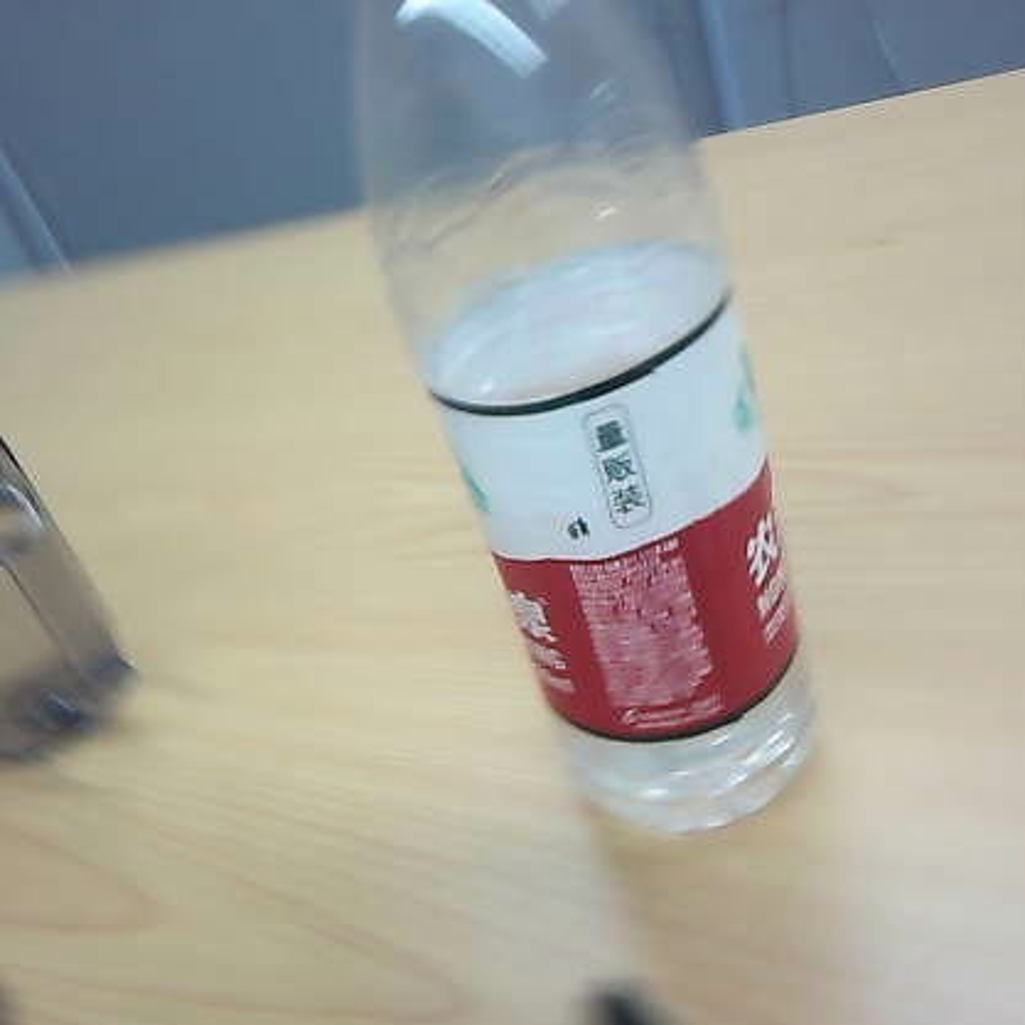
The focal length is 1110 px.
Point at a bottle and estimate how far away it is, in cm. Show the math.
Position in the image: (549, 244)
Edges: (448, 436), (748, 361)
Apparent size = sqrt((748 - 448)^2 + (436 - 361)^2) = 309 px
Actual size ≈ 6.1 cm
Depth = focal length * actual size / apparent size = 1110 * 6.1 / 309 = 21.9 cm
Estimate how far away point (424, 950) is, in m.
0.275
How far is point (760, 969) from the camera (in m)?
0.242
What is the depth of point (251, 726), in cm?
36.9
